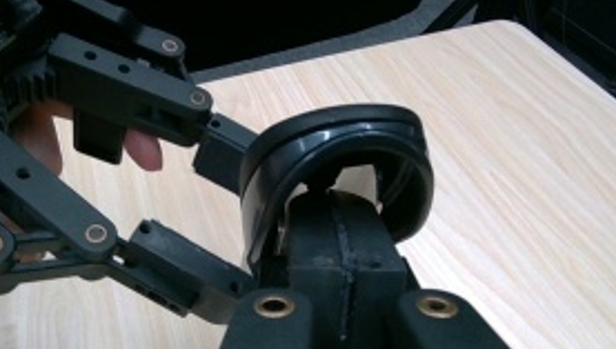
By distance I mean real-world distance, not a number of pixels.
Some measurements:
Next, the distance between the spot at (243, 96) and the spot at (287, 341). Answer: about 16.7 in
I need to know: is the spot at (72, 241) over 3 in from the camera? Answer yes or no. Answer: yes
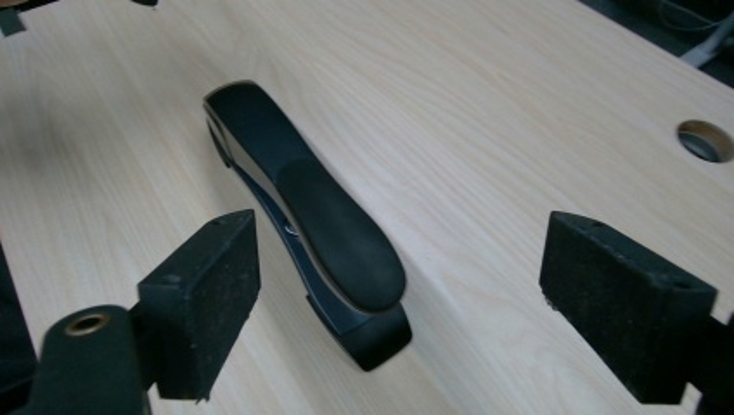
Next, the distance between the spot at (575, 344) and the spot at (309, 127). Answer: about 10.3 in
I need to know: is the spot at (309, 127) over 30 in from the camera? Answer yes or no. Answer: no
